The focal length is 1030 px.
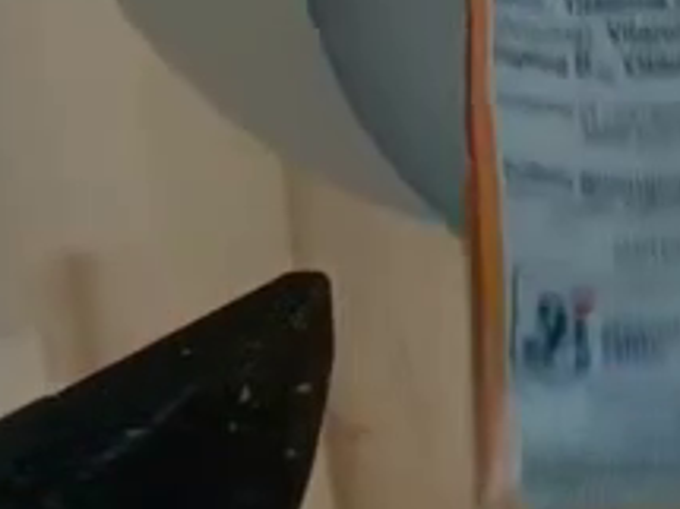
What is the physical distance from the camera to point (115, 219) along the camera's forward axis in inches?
14.64

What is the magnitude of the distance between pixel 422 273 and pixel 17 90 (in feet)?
0.490

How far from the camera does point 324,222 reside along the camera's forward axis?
1.162 ft

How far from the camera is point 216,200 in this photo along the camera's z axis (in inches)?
14.26

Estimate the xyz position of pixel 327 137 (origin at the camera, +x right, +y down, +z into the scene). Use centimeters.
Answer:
(-0.3, -3.9, 34.8)

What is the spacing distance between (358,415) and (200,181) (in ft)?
0.313

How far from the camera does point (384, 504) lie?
36.6cm

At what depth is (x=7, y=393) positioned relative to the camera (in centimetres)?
39.2

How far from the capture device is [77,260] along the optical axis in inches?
14.87

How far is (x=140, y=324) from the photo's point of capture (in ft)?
1.235

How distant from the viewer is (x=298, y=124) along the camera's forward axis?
350 millimetres

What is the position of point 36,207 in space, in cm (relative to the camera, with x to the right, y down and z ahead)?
(-9.9, -1.7, 37.8)

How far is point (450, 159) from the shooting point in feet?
1.081

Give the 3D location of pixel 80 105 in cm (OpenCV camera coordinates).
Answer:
(-8.4, -5.1, 36.8)

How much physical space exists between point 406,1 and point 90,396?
263 millimetres

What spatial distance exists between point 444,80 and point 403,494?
14.3cm
